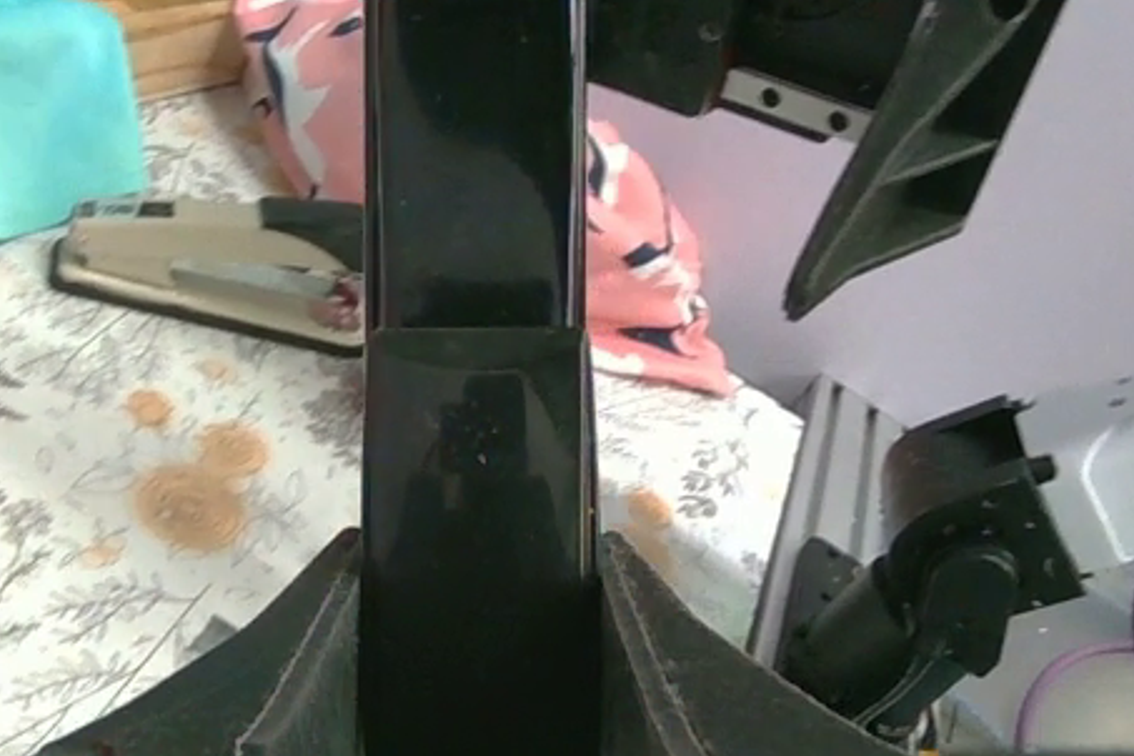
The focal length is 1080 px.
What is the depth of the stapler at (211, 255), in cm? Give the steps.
True size ≈ 5.8 cm
Opposite edges: (206, 324), (215, 202)
Size in pixels = √((215 − 206)² + (324 − 202)²) = 122 px
Depth = focal length × true size ÷ size in pixels = 1080 × 5.8 ÷ 122 = 51.3 cm
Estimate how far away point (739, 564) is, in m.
0.564
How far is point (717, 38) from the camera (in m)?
0.293
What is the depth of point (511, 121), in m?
0.125
